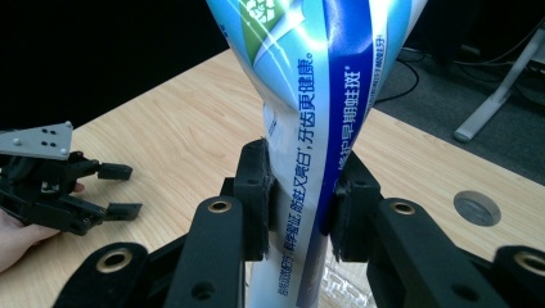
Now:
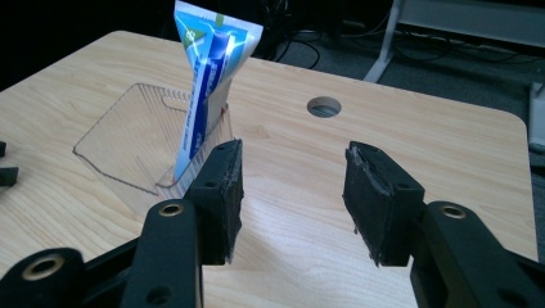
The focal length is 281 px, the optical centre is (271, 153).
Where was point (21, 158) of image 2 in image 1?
[142, 186]
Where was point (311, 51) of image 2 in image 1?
[410, 74]
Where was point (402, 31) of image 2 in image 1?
[529, 67]
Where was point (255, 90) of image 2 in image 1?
[387, 161]
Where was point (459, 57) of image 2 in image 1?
out of view
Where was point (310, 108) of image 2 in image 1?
[455, 203]
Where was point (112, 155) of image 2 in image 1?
hidden
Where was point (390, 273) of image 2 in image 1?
out of view
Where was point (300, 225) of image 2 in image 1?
out of view
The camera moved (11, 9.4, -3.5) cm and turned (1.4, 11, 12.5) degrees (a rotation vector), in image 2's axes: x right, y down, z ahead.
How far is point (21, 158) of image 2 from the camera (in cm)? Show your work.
Same point in image 1: (142, 186)
Lens distortion: small
With the camera's turn undone = (142, 186) rotated by (-1.4, -11, -12.5) degrees = (82, 234)
Disparity in y = 234 - 158 = 76 px
Pixels from centre = 234 - 153 = 81 px
Depth = (focal length × move down - pixels from centre × move ahead) / disparity = (281 × 9.4 - 81 × (-3.5)) / 76 = (2641.4 - (-283.5)) / 76 = 2924.9 / 76 = 38.5 cm
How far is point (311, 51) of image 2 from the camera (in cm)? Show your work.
Same point in image 1: (410, 74)
Lens distortion: small
With the camera's turn undone = (410, 74) rotated by (-1.4, -11, -12.5) degrees = (330, 66)
Disparity in x = 330 - 311 = 19 px
Pixels from centre = 330 - 271 = 59 px
Depth = (focal length × move right - pixels from centre × move ahead) / disparity = (281 × 11 - 59 × (-3.5)) / 19 = (3091 - (-206.5)) / 19 = 3297.5 / 19 = 173.6 cm
